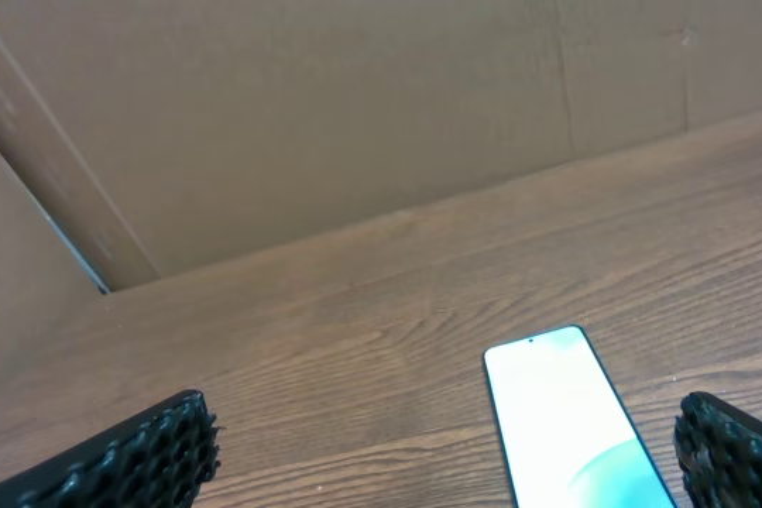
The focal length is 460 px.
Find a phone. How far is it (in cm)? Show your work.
Pixel: (580, 464)
Edges: (504, 446), (627, 415)
Span in the image = √((627 - 504)² + (446 - 415)²) = 127 px
Physical span ≈ 7.5 cm
Distance from the camera = focal length · physical span / span in the image = 460 · 7.5 / 127 = 27.2 cm
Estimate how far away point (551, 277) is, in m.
0.41
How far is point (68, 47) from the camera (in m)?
0.55
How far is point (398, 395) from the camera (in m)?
0.34
